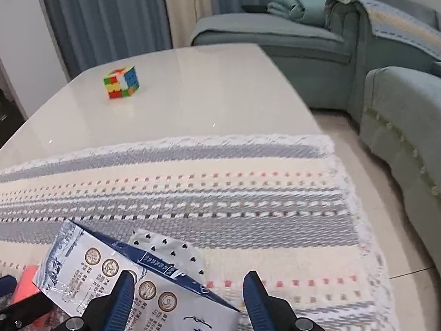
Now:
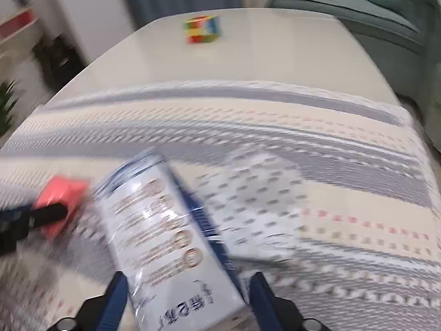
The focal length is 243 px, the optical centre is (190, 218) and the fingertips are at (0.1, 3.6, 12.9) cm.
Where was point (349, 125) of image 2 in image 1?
[261, 172]
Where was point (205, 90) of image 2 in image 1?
[115, 157]
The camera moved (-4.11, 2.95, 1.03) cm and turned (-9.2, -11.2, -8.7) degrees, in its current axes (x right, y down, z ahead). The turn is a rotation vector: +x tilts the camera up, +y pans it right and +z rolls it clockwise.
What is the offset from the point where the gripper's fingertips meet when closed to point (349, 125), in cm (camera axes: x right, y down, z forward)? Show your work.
In image 1: (261, 172)
Lens distortion: too large to triangulate
Estimated depth ≈ 20.5 cm
Right of the camera ≈ 16.9 cm
Down from the camera ≈ -10.0 cm
Offset = (right, down, depth) - fingertips = (16.9, -10.0, 20.5) - (0.1, 3.6, 12.9) = (16.8, -13.6, 7.6) cm
Would the fingertips close on that exact spot? no
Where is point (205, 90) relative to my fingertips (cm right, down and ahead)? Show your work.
In image 1: (115, 157)
Lens distortion: too large to triangulate
Estimated depth ≈ 28.9 cm
Right of the camera ≈ 1.9 cm
Down from the camera ≈ -17.0 cm
Offset = (right, down, depth) - fingertips = (1.9, -17.0, 28.9) - (0.1, 3.6, 12.9) = (1.8, -20.6, 16.0) cm
Would the fingertips close on that exact spot? no
